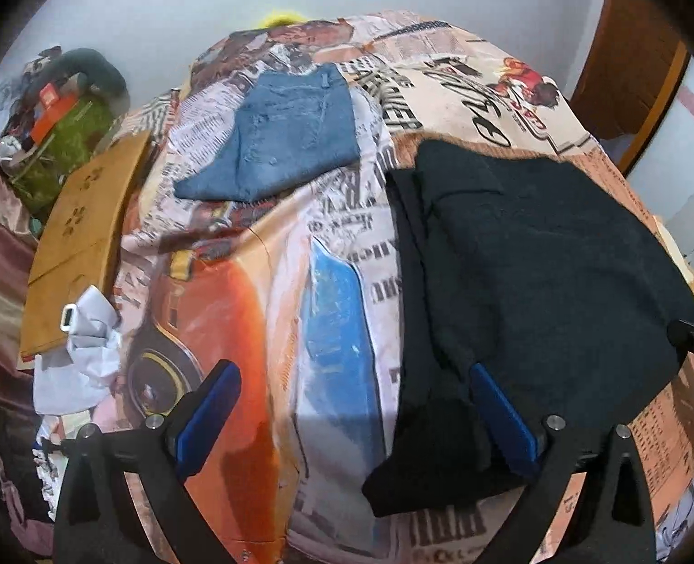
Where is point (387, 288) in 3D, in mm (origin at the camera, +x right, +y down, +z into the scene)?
(25, 4, 171)

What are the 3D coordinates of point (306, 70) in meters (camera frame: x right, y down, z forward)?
(-0.087, -0.433, 0.447)

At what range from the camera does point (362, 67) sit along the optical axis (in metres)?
0.45

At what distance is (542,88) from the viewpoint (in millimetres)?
341

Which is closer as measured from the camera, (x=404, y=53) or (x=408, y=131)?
(x=408, y=131)

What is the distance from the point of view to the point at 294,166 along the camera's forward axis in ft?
1.00

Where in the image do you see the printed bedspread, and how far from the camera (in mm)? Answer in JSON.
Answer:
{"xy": [243, 310], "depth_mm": 233}

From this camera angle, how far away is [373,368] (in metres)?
0.14

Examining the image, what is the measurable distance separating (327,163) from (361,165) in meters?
0.04

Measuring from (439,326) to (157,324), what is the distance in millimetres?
247

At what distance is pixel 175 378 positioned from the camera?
195mm

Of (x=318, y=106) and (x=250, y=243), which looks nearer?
(x=250, y=243)

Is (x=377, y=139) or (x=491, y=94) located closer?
(x=377, y=139)

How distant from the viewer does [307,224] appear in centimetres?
25.8

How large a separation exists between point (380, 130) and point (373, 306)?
231 millimetres

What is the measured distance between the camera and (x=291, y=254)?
0.24 meters

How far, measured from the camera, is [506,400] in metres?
0.08

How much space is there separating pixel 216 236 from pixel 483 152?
0.33 metres

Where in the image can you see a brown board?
(84, 237)
